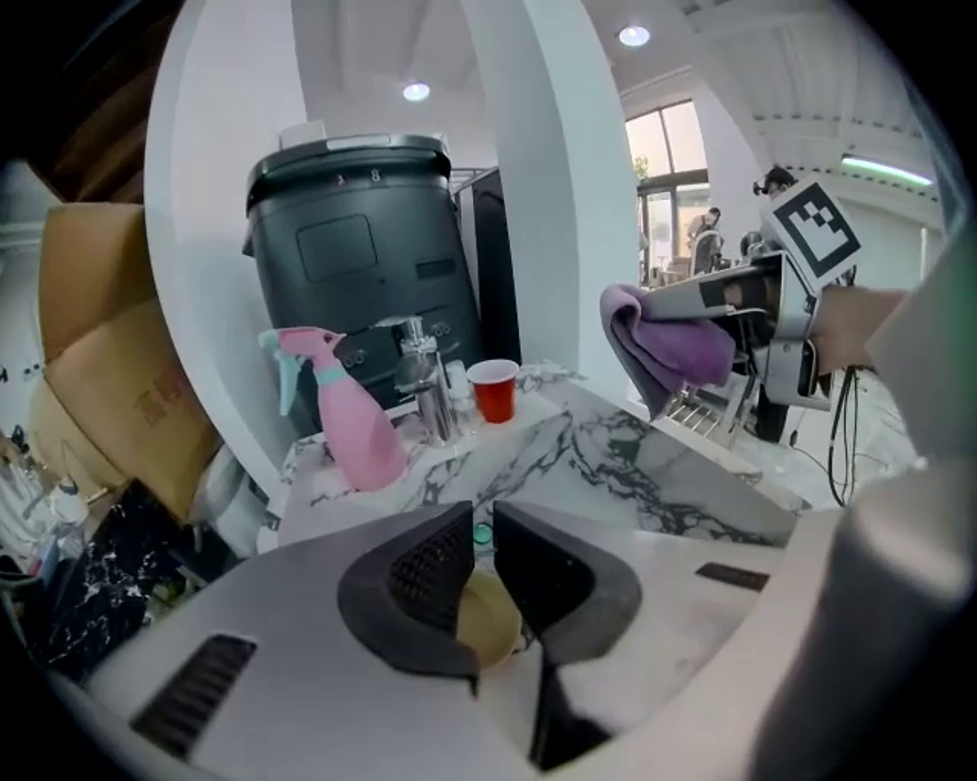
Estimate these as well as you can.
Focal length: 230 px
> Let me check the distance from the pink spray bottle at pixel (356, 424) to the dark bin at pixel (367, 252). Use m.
Approximately 0.416 m
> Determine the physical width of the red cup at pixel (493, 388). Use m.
Approximately 0.056 m
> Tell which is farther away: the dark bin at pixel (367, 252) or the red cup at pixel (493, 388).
The dark bin
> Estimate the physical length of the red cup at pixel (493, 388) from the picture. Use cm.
Approximately 9.2 cm
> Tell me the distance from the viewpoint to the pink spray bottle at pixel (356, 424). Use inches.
Approximately 8.7 in
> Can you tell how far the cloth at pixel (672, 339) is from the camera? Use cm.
Approximately 15.3 cm
